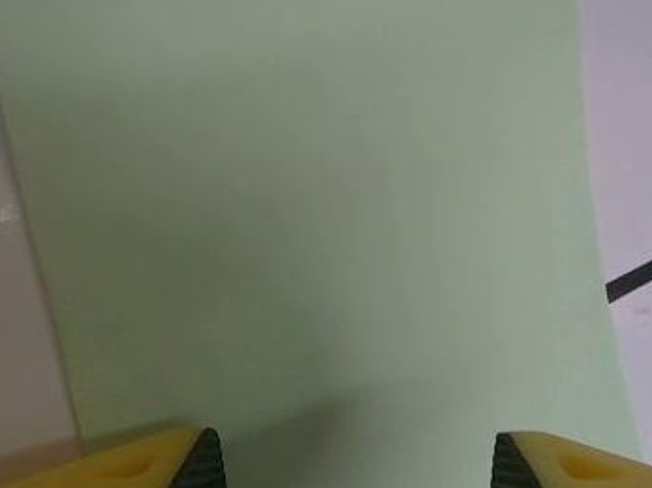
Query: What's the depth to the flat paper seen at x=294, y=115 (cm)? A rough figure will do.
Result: 10 cm.
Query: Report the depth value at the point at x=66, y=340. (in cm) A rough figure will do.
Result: 9 cm.
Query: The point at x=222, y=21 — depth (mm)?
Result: 96 mm.
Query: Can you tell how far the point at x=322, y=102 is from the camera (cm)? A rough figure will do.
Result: 10 cm.
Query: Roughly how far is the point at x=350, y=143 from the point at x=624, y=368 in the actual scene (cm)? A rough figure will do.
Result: 8 cm.
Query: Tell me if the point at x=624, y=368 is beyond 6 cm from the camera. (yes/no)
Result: Yes.
